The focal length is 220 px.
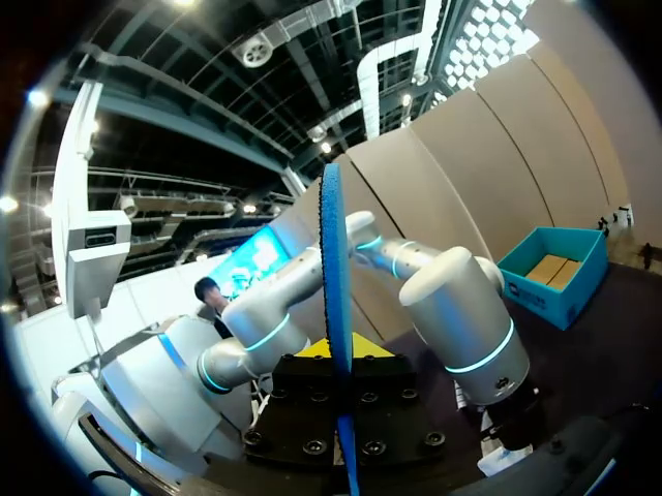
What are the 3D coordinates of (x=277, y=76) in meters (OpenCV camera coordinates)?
(-1.317, -3.451, 3.032)

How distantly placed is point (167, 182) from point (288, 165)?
350.5cm

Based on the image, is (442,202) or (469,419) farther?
(442,202)

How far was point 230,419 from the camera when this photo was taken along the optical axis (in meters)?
0.354

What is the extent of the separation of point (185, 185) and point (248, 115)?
7.239 feet

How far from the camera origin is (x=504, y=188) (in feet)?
4.978

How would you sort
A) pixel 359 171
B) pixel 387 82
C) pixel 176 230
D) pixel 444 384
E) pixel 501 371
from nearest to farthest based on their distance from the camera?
1. pixel 501 371
2. pixel 444 384
3. pixel 359 171
4. pixel 387 82
5. pixel 176 230

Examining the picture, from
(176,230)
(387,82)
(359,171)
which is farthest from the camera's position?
(176,230)

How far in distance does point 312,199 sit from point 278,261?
2.126 feet

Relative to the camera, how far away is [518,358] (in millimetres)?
159

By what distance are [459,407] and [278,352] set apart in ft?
1.570

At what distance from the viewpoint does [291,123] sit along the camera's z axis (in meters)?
4.707

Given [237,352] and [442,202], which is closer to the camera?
[237,352]

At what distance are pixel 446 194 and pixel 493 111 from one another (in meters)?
0.973

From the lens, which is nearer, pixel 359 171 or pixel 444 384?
pixel 444 384

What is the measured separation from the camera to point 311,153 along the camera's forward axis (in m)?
5.790

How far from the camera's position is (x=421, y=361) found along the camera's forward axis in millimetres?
712

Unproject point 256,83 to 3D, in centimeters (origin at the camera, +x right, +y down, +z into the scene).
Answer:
(-165.6, -317.1, 284.3)

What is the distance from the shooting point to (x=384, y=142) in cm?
164.9

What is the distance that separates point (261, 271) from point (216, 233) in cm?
453.1

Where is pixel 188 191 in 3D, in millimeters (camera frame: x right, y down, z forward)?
(-3881, -1554, 4211)

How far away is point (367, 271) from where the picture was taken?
189.0 cm

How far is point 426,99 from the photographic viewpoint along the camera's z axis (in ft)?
15.771
